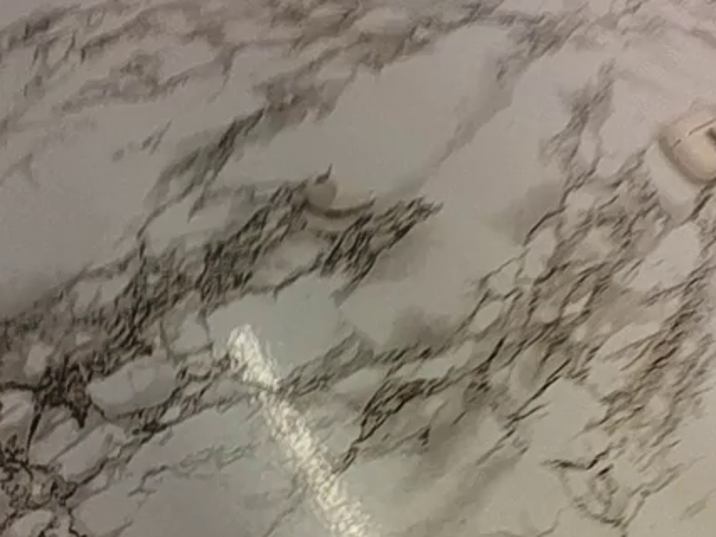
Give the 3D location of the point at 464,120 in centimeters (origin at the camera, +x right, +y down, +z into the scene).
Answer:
(5.9, -8.4, 31.1)

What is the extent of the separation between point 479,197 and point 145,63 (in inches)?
8.15

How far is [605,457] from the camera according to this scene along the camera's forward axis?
22.8 centimetres

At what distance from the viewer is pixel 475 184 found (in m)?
0.29

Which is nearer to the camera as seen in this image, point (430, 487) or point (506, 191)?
point (430, 487)

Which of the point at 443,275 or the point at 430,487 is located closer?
the point at 430,487

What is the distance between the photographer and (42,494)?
0.20 meters

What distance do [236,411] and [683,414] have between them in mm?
211

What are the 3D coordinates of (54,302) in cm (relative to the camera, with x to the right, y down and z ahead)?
(-13.8, 1.3, 23.4)

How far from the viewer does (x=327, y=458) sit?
21.7cm

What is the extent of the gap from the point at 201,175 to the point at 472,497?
195 mm

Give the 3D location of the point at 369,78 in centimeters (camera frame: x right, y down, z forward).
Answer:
(0.6, -11.0, 31.8)

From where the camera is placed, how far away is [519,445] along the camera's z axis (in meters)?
0.23

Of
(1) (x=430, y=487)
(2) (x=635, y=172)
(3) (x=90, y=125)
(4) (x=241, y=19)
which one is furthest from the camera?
(4) (x=241, y=19)

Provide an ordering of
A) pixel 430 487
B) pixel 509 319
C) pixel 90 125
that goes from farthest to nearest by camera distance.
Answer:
1. pixel 90 125
2. pixel 509 319
3. pixel 430 487

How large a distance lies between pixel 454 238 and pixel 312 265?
7.0cm

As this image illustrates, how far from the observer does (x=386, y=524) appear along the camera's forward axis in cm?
20.7

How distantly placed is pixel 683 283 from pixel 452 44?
20.2cm

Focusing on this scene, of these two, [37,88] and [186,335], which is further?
[37,88]

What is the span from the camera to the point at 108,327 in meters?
0.23

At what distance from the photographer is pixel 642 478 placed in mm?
225

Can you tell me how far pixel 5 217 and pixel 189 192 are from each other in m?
0.10

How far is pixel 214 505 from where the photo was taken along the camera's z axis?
0.666 ft
